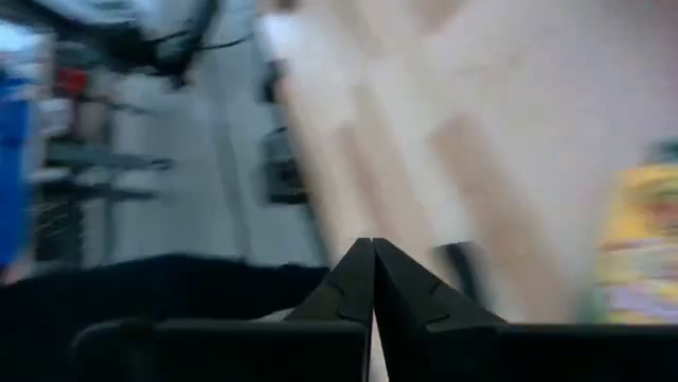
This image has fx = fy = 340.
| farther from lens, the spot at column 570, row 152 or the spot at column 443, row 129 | spot at column 443, row 129 |
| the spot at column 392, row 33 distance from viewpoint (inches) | 12.9 |
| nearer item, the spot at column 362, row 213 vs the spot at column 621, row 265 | spot at column 621, row 265 |
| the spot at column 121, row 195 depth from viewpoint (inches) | 119.4 |
